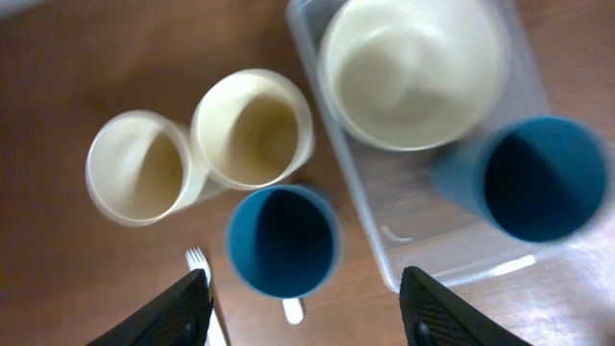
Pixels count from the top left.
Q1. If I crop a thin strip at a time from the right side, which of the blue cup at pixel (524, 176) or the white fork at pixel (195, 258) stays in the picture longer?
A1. the white fork

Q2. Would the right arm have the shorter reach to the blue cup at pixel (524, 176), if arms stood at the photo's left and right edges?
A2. yes

